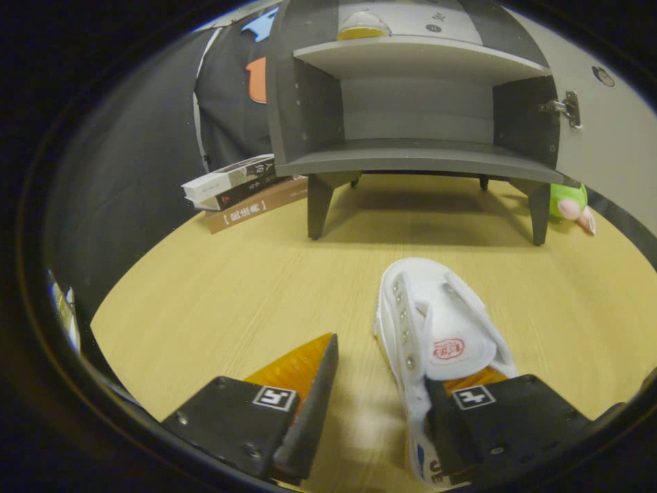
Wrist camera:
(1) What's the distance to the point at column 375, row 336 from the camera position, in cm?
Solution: about 17.2cm
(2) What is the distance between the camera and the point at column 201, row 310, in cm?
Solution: about 23.2cm
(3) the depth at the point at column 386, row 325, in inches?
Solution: about 6.2in
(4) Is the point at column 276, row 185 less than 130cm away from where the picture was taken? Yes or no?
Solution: yes
